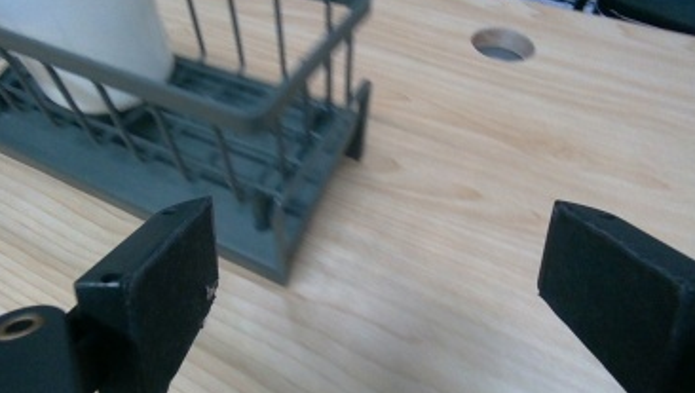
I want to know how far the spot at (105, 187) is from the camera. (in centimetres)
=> 21.2 cm
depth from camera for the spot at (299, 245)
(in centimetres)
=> 21.3 cm
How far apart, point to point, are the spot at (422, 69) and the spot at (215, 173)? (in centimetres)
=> 18.3 cm
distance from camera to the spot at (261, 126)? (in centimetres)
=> 12.4 cm
